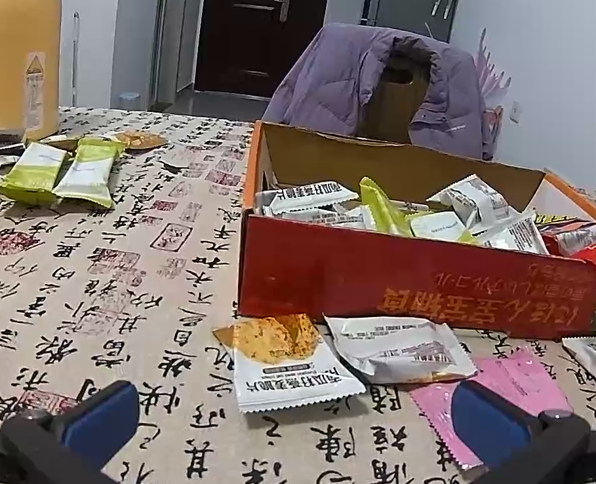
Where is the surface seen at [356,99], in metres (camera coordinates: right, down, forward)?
(0.150, -0.369, 1.229)

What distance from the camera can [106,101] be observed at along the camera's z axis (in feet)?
8.60

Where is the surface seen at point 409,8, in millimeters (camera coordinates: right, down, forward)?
(707, -1494, 2826)

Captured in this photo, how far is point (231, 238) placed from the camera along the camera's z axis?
39.3 cm

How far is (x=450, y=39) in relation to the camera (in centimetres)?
286.7

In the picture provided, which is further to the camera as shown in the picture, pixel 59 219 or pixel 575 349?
pixel 59 219

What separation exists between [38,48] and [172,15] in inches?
141.01

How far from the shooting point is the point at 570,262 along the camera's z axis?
288mm

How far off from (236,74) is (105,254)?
4633 millimetres

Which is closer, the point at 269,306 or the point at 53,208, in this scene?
the point at 269,306

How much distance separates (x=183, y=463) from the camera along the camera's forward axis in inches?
7.72

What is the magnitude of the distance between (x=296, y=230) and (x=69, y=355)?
14.4 centimetres

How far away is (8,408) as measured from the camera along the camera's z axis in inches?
7.78

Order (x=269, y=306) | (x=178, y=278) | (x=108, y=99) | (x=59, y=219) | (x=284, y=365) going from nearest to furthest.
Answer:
(x=284, y=365), (x=269, y=306), (x=178, y=278), (x=59, y=219), (x=108, y=99)

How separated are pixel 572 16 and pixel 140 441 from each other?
6.208ft

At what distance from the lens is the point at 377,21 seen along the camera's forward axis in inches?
113.56

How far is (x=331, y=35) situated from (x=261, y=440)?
3.965ft

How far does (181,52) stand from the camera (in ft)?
13.38

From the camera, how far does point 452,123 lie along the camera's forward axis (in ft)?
4.08

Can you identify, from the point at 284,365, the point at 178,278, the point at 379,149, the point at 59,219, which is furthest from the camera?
the point at 379,149

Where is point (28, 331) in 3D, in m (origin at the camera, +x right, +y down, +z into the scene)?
(-0.156, 0.051, 0.251)

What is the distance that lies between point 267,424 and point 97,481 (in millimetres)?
168

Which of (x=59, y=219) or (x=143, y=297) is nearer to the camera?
(x=143, y=297)
